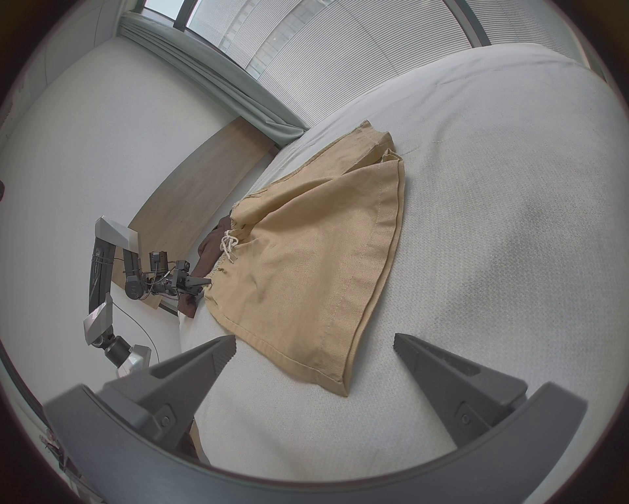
(1) For this image, determine the depth of the spot at (239, 323). Tell me briefly.
Solution: Depth: 208mm.
(2) Depth reading at the spot at (414, 375)? Tell me briefly.
Solution: Roughly 63mm.
(3) The spot at (345, 319) is how far from the spot at (443, 232)? Tell me briefly.
Solution: Around 90mm, point to point.
(4) Distance of the spot at (253, 277) from the lens? Tell me briefly.
Solution: It's roughly 238mm from the lens.
(5) Distance of the spot at (253, 277) relative to the spot at (309, 139)? Tell me briefly.
Solution: That's roughly 747mm.
